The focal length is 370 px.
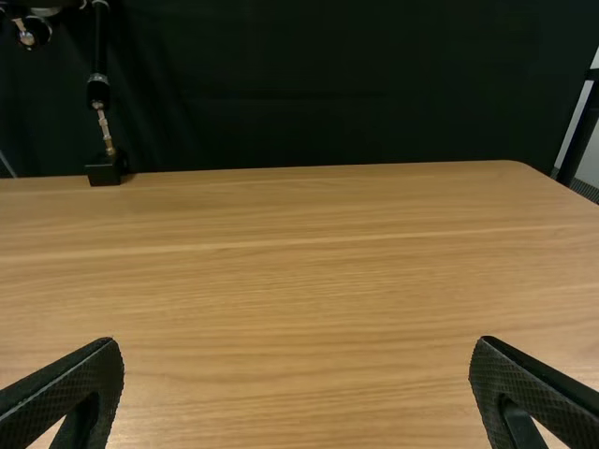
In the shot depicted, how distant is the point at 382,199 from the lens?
1.705 ft

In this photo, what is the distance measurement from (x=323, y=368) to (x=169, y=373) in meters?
0.115

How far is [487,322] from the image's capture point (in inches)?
12.34

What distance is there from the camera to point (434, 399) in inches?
9.88

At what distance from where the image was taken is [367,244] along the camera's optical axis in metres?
0.420

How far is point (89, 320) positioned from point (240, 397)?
0.523 feet

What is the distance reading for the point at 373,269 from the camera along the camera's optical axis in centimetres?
37.9

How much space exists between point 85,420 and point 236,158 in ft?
2.140

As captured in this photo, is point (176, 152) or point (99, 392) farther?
point (176, 152)

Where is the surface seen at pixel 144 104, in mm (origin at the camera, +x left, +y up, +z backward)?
(265, 217, -642)

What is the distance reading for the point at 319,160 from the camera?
0.725 m

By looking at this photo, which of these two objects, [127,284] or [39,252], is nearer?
[127,284]

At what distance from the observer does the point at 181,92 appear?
25.10 inches

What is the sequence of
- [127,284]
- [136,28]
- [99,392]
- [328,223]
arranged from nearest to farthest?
[99,392], [127,284], [328,223], [136,28]

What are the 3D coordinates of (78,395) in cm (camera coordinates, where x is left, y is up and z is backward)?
(4.6, -3.7, -7.8)

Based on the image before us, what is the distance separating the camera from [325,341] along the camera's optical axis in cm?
29.6

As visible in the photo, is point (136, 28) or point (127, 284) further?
point (136, 28)

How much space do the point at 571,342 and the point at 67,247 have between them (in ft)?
1.661

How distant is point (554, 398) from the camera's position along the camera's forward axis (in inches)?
2.50

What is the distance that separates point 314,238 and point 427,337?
0.176 meters

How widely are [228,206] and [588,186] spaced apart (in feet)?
5.674

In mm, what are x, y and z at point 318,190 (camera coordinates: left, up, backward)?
(-37, 54, -545)

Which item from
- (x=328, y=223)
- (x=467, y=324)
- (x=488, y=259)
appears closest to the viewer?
(x=467, y=324)
